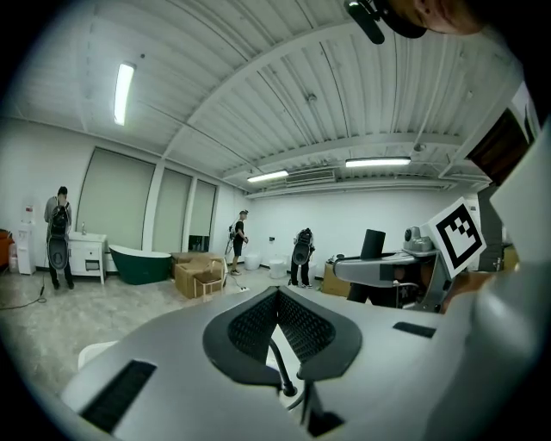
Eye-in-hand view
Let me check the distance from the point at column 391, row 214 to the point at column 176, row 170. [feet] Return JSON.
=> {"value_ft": 18.5}
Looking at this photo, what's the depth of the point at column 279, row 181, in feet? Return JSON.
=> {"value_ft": 13.2}
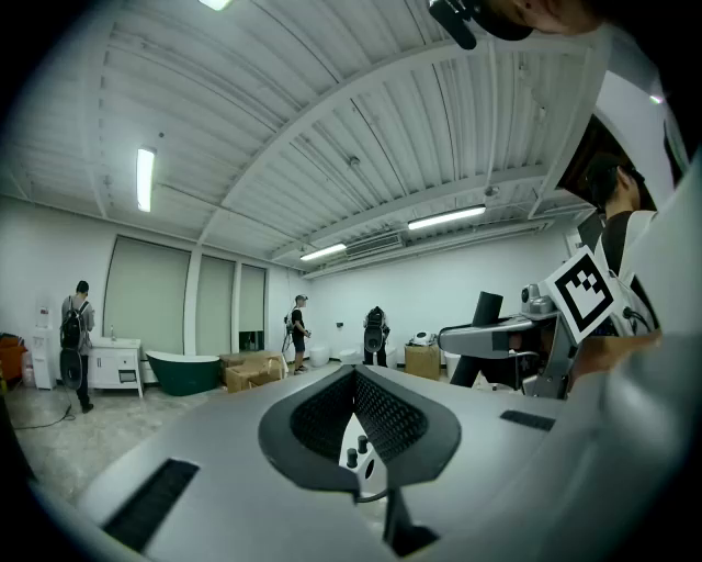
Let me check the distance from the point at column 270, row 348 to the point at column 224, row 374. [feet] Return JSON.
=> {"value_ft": 4.8}
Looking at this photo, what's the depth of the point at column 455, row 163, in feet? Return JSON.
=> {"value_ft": 5.2}
